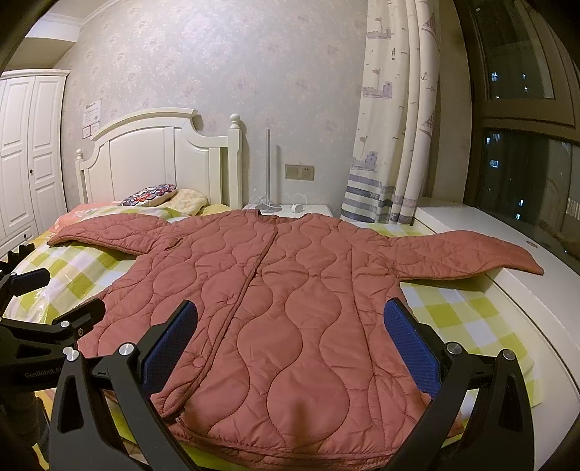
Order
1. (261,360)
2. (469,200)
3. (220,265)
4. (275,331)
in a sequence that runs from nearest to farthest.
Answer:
(261,360) < (275,331) < (220,265) < (469,200)

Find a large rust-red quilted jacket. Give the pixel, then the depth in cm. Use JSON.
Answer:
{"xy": [290, 297], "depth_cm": 31.4}

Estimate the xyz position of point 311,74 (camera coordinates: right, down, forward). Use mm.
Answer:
(122, -989, 1078)

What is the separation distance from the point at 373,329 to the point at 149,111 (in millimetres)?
1670

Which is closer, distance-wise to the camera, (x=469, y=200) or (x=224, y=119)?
(x=469, y=200)

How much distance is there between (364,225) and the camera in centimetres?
65.9

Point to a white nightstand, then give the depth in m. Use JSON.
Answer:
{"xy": [287, 209], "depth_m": 1.280}

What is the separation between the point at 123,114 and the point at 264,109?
1141 mm

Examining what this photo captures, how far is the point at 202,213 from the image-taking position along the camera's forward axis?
1211 mm

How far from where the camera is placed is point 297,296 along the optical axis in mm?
316

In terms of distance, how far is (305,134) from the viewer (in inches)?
48.61

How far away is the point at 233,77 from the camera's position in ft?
3.579

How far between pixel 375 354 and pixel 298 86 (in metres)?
1.378

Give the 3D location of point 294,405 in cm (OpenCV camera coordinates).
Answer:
(0.3, 15.1, 16.3)

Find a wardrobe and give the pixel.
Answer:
[25,152]

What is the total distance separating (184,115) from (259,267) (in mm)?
1271

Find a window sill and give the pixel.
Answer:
(471, 224)

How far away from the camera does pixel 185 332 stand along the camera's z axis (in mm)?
91

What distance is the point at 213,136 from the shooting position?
3.913ft

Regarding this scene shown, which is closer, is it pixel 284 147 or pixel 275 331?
pixel 275 331

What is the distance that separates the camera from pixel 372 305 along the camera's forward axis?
292 millimetres
